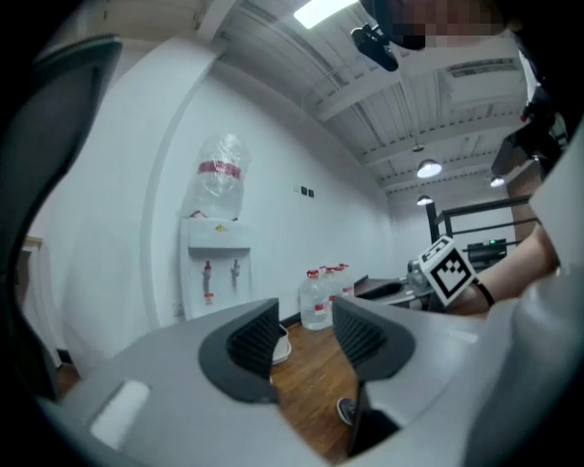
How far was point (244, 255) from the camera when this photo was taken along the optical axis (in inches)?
21.34

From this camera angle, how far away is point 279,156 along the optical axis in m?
1.286

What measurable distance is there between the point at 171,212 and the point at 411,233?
593.2 cm

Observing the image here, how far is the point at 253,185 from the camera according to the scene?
105.8cm

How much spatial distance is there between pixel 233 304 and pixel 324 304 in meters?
0.814

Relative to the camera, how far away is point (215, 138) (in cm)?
52.0

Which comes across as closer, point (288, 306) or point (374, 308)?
point (374, 308)

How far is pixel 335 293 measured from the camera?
3.924 feet

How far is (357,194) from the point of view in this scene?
2534 millimetres

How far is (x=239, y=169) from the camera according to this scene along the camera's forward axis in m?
0.585

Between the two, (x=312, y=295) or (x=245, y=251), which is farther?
(x=312, y=295)

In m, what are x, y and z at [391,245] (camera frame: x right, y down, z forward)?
(3.473, 0.519, 4.320)

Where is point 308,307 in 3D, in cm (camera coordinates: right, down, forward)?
(11.7, 65.0, 107.1)

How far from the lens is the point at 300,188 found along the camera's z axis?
1.439 meters

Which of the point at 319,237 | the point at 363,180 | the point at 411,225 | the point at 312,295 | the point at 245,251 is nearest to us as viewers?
the point at 245,251

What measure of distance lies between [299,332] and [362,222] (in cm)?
225.7

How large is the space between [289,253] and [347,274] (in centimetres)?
73.3
